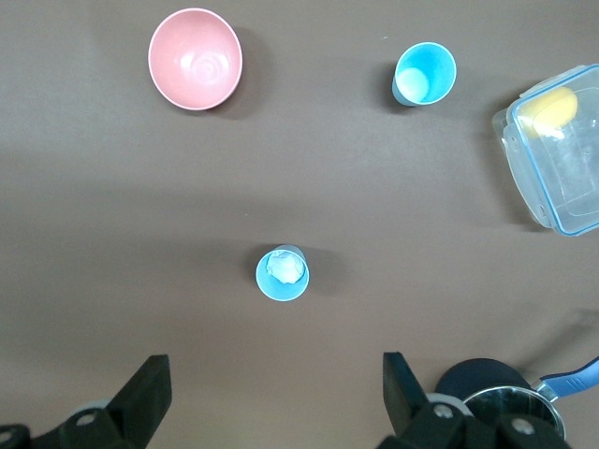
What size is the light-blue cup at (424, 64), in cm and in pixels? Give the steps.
True size ≈ 8.5 cm
Edge pixels: (424, 42), (424, 104)
Size in pixels = 104 - 42 = 62 px
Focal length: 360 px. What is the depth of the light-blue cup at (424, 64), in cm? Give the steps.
Depth = focal length × true size / size in pixels = 360 × 8.5 / 62 = 49.4 cm
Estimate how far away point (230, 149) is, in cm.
57.3
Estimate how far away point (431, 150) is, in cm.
55.2
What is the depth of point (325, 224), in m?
0.583
